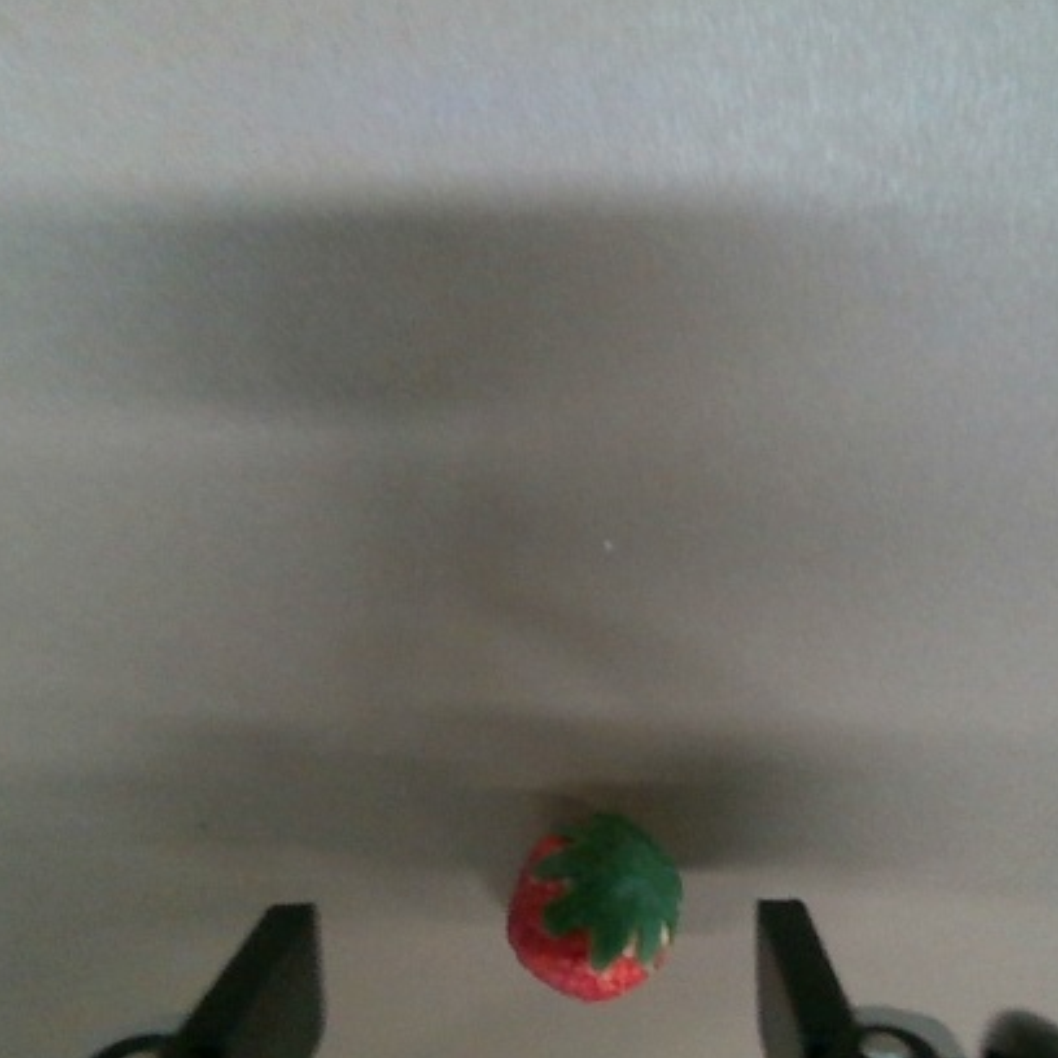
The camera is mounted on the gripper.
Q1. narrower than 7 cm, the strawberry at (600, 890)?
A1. Yes

